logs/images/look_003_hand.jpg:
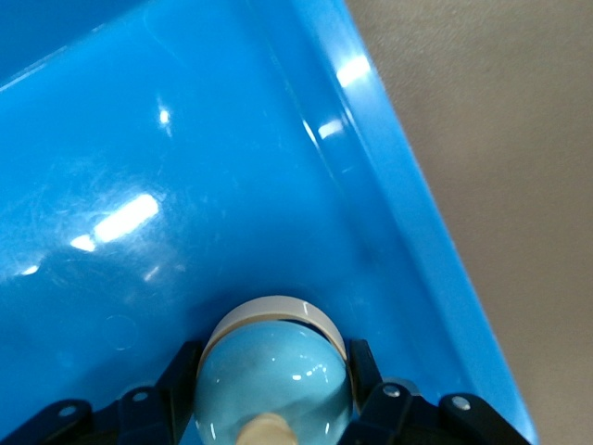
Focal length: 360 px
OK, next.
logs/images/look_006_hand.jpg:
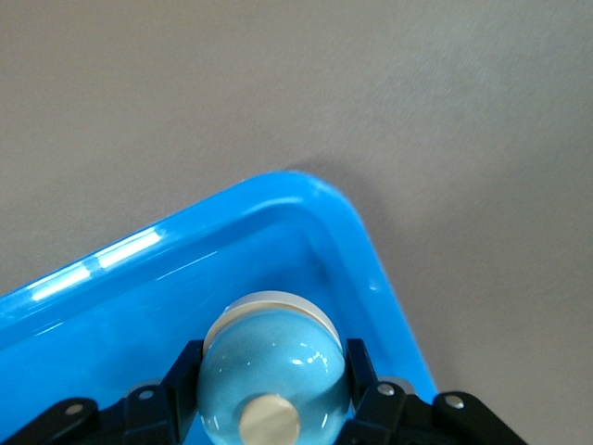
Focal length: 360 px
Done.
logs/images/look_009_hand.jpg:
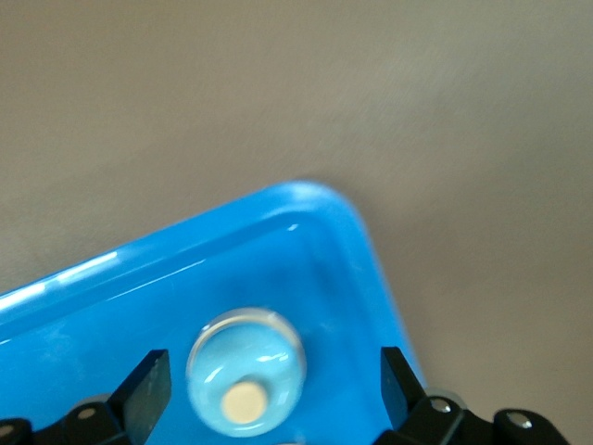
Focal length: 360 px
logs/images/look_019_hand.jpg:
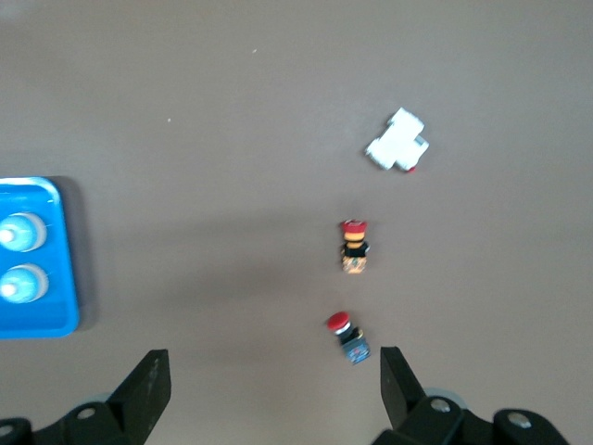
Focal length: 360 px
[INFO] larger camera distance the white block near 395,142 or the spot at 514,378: the spot at 514,378
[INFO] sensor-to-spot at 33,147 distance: 57.2cm
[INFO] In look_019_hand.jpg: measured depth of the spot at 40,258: 59.8cm
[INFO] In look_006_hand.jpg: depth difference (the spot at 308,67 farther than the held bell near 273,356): 6.2cm
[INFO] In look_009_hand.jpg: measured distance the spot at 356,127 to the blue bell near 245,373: 14.7cm
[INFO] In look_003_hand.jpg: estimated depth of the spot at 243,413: 11.8cm
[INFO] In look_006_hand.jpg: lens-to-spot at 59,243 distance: 19.1cm
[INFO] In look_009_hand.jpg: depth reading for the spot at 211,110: 20.1cm
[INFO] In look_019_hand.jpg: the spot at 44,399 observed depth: 64.5cm
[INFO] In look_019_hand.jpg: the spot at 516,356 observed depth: 58.4cm
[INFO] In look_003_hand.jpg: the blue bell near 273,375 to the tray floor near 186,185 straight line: 8.0cm
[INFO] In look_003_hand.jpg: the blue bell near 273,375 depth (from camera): 11.9cm
